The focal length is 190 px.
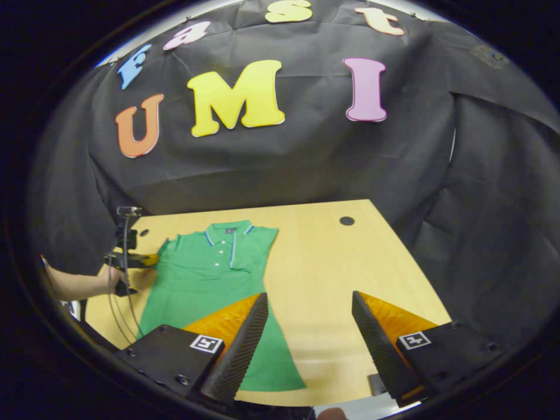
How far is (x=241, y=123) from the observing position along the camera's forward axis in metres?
0.582

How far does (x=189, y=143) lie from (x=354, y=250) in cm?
71.3

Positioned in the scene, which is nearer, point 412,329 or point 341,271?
point 412,329

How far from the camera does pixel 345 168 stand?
654 millimetres

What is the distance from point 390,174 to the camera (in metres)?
0.639

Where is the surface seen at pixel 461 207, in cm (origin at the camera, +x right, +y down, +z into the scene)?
(75.4, -1.8, 50.9)

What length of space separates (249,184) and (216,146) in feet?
0.683

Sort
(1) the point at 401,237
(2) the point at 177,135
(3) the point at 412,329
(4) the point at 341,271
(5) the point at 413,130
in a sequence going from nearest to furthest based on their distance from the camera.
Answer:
(3) the point at 412,329 < (4) the point at 341,271 < (5) the point at 413,130 < (2) the point at 177,135 < (1) the point at 401,237

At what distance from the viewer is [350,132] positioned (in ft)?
1.874

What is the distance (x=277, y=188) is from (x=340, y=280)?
0.456 m

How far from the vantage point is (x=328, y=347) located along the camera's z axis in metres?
0.246

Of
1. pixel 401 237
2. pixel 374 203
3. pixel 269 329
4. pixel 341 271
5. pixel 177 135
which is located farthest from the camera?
pixel 401 237

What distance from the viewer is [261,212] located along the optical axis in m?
0.736

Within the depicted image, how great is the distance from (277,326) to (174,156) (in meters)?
0.741

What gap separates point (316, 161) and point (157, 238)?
710mm

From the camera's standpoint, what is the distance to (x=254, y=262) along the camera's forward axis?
1.566ft

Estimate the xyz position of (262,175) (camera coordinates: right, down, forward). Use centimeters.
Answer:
(-6.6, -14.7, 69.0)

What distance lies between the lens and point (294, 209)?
731 mm

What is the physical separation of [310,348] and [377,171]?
0.689m

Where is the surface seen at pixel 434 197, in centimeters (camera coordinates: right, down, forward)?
(71.4, -7.5, 65.5)

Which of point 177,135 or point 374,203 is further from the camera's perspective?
point 374,203

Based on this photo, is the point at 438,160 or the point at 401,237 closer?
the point at 438,160

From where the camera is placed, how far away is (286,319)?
322 mm
